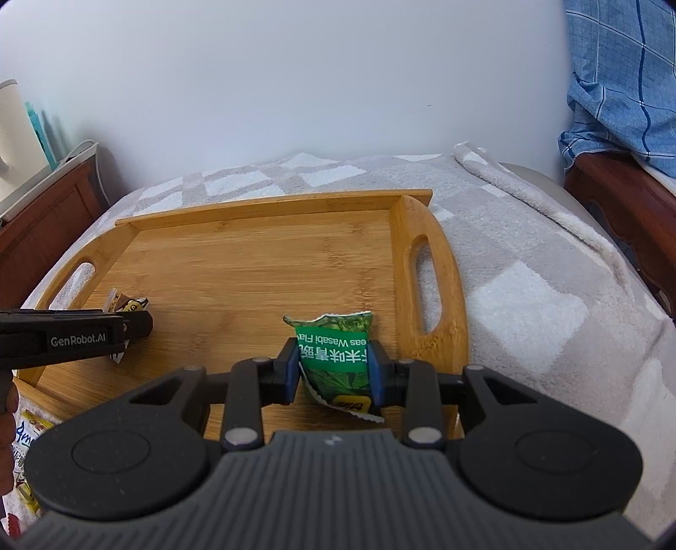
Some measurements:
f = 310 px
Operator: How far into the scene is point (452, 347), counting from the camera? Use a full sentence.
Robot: Point (452, 347) lies at roughly 14.1 cm from the camera.
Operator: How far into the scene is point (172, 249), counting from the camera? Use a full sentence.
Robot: Point (172, 249) lies at roughly 29.2 cm from the camera.
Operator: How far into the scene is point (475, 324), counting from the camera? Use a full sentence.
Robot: Point (475, 324) lies at roughly 19.3 cm from the camera.
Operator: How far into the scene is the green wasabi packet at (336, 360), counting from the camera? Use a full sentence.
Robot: The green wasabi packet at (336, 360) lies at roughly 13.1 cm from the camera.
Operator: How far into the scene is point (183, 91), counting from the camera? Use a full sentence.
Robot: Point (183, 91) lies at roughly 46.8 cm from the camera.
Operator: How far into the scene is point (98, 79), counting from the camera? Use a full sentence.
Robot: Point (98, 79) lies at roughly 43.6 cm from the camera.
